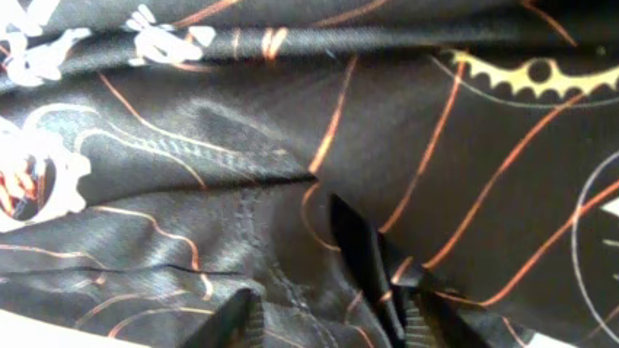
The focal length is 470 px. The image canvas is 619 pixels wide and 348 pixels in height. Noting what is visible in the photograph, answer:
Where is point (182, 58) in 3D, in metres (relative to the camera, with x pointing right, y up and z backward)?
(-0.024, 0.022, -0.090)

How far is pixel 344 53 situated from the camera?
0.078 metres

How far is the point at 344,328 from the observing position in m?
0.097

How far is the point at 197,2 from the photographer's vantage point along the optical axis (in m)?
0.076

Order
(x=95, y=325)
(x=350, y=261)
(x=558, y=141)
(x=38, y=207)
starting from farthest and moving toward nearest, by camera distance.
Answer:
(x=95, y=325)
(x=38, y=207)
(x=350, y=261)
(x=558, y=141)

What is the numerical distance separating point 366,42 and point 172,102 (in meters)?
0.038

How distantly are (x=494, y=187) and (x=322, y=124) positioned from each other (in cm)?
2.9

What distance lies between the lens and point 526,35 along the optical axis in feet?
0.223

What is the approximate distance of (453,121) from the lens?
0.070m

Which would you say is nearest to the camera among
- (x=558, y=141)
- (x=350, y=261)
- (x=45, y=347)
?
(x=558, y=141)

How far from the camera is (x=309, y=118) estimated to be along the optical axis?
0.077m

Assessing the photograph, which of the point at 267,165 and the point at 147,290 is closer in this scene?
the point at 267,165

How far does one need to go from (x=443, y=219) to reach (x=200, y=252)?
5.4 cm

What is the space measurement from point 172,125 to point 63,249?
0.059m

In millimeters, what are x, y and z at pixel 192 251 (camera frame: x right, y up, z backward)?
(-25, -16, -104)

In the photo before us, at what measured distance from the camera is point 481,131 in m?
0.070

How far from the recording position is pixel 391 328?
0.092m

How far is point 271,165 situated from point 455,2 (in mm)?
42

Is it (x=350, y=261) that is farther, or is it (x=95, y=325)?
(x=95, y=325)

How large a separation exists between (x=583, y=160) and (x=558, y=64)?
0.015 m

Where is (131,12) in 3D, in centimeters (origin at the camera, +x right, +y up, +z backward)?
(-3.1, 2.8, -8.2)

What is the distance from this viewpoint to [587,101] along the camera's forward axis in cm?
6.5

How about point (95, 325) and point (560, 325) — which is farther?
point (95, 325)
